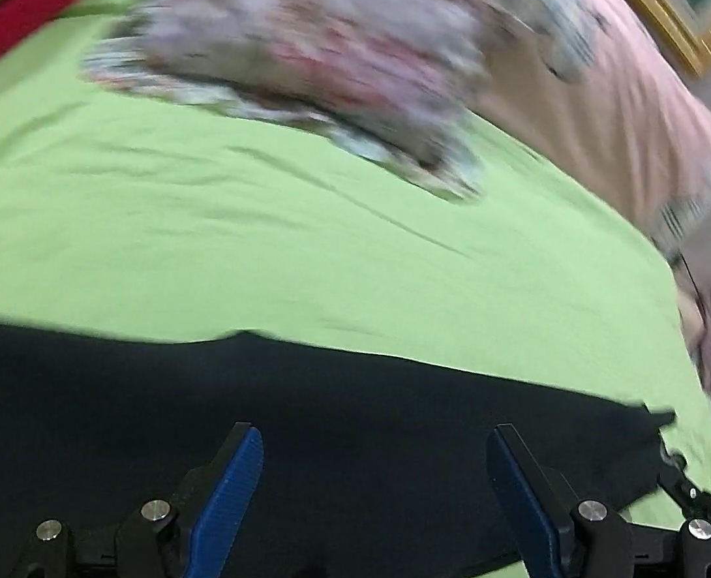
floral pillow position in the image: column 311, row 36
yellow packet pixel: Not in frame
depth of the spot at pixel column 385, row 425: 233mm
